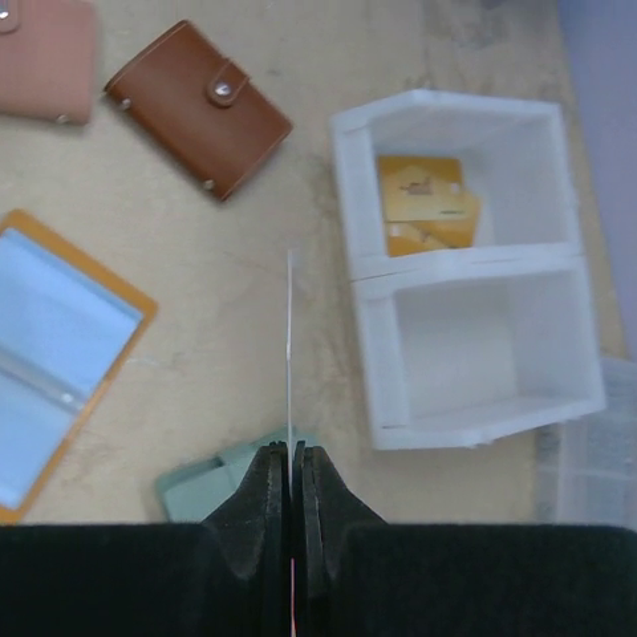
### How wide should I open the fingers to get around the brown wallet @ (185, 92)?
around 10.4 centimetres

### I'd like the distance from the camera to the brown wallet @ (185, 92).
around 38.1 centimetres

